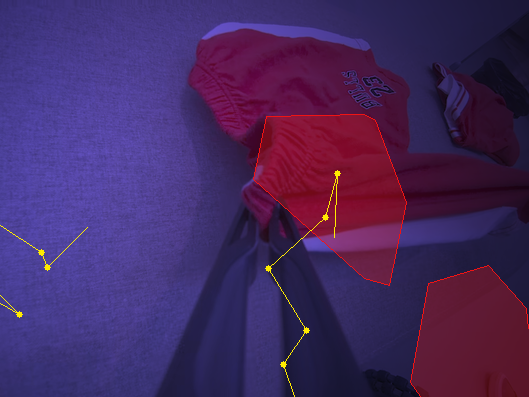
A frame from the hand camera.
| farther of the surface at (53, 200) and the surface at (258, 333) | surface at (258, 333) |
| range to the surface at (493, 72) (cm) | 101.3 |
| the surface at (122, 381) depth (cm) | 14.0 |
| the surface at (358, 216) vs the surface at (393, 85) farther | surface at (393, 85) |
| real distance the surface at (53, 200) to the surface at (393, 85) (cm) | 38.4 |
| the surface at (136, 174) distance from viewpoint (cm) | 16.8 |
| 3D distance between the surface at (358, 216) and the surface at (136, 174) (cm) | 14.0 |
